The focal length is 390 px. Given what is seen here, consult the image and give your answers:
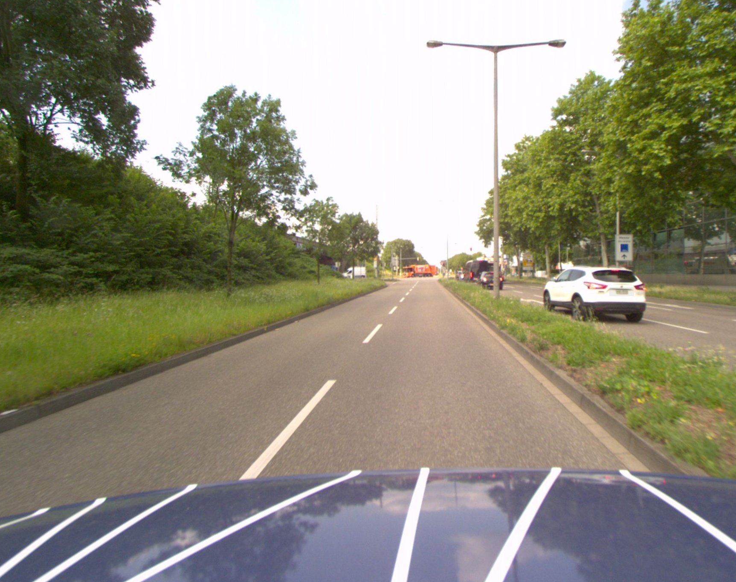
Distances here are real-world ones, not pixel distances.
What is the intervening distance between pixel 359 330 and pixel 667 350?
7.61m

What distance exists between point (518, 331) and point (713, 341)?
15.5 ft

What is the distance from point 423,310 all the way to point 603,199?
23697mm

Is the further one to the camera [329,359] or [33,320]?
[33,320]

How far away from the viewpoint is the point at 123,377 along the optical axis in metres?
6.55

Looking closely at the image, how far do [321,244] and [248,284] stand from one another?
11.7m

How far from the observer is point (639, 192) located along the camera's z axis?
17.0m

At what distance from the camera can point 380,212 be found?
6675cm

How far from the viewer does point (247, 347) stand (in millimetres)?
9826

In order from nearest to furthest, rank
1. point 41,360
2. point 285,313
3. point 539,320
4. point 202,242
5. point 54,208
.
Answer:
point 41,360, point 539,320, point 285,313, point 54,208, point 202,242

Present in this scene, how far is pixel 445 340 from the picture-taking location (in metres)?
9.37

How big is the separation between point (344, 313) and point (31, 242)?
10.7m

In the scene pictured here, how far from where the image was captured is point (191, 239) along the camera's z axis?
21378mm

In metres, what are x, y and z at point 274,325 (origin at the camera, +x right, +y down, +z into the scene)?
(-2.65, 1.02, 12.19)

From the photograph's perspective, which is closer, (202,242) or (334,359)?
(334,359)

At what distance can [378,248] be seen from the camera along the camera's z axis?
151 feet

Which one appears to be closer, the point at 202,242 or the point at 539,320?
the point at 539,320

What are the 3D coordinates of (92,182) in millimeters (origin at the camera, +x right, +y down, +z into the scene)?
(-10713, -4344, 17181)

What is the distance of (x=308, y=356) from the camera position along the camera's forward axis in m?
8.35

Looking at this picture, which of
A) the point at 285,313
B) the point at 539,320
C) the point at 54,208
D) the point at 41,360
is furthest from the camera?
the point at 54,208

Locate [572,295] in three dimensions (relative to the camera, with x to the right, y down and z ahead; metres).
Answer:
(5.96, 0.13, 10.49)

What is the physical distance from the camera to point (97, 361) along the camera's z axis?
6.89 metres

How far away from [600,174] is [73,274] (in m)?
33.3
